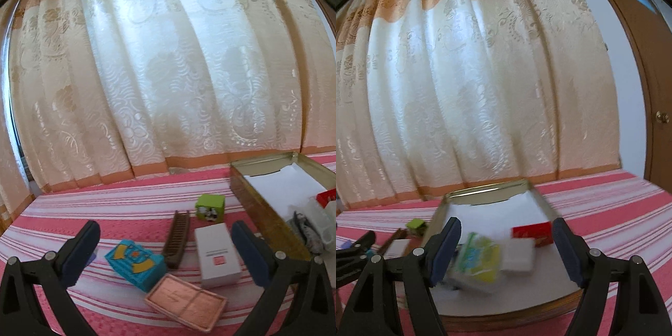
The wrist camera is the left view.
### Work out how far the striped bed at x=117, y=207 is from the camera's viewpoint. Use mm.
about 310 millimeters

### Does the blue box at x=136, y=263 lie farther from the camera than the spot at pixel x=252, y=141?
nope

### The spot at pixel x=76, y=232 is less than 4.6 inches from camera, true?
nope

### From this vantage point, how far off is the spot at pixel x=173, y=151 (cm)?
about 40.3 centimeters

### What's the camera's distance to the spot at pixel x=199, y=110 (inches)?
about 13.0 inches

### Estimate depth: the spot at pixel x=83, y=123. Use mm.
about 340 millimeters

